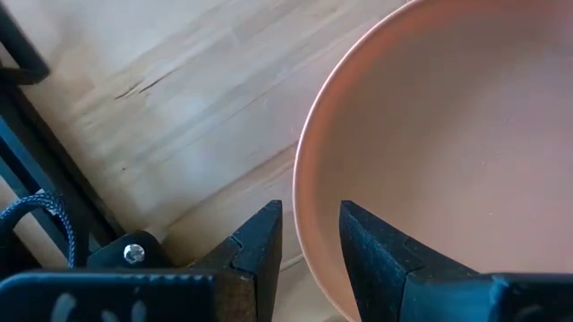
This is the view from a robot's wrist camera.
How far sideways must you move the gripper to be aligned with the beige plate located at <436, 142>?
Looks like 6.8 centimetres right.
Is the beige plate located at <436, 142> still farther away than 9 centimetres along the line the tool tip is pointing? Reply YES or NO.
NO
